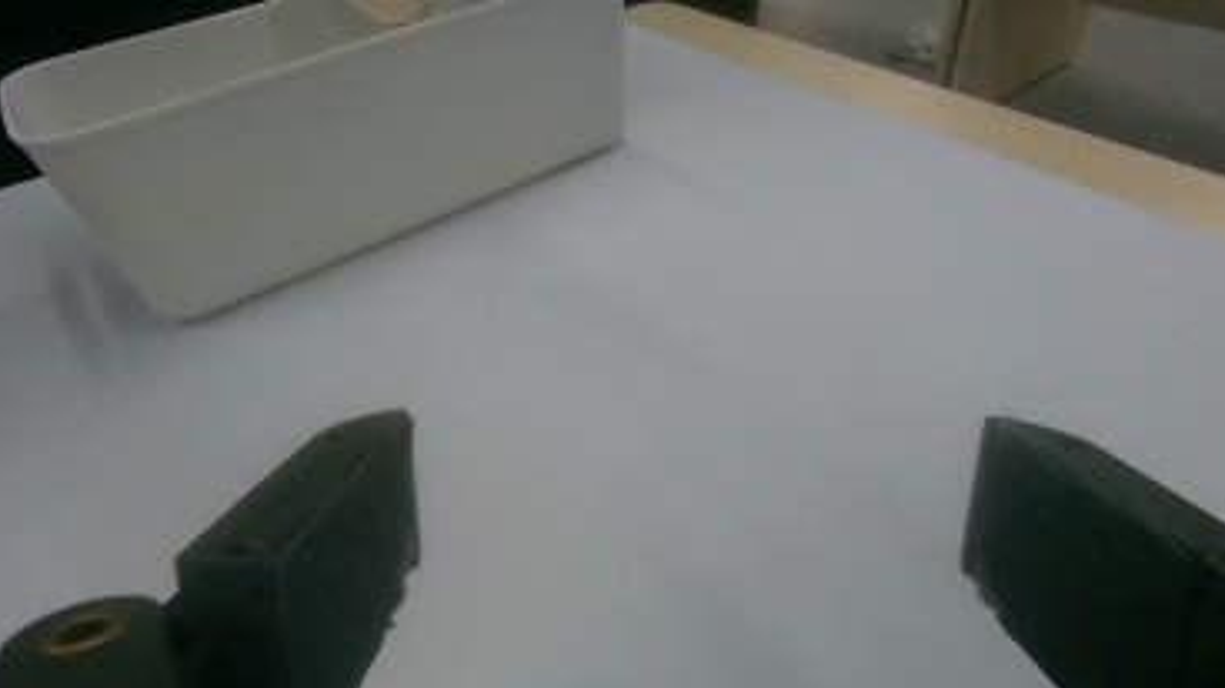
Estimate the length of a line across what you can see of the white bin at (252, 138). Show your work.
Physical size ≈ 25.5 cm
Opposite edges: (68, 201), (620, 57)
Apparent size = √((620 - 68)² + (201 - 57)²) = 570 px
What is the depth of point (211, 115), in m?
0.282
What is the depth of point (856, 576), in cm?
21.7
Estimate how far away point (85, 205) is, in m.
0.281
